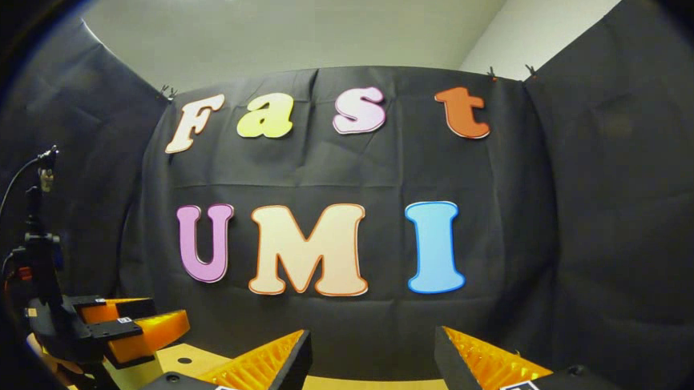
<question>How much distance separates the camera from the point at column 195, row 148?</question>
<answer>It's about 94.2 centimeters away.</answer>
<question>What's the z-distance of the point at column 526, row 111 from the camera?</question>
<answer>Approximately 77.0 centimeters.</answer>
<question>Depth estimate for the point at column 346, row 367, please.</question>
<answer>58.3 centimeters from the camera.</answer>
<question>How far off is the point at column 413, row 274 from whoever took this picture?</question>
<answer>It's roughly 64.6 centimeters from the lens.</answer>
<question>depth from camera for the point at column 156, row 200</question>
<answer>88.1 centimeters, roughly.</answer>
